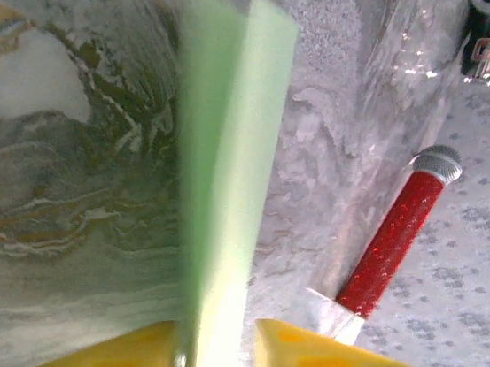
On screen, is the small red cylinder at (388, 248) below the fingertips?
no
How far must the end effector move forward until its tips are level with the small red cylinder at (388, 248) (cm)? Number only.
26.9
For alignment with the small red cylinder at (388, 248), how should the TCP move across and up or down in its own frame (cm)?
right 19.8 / down 13.9
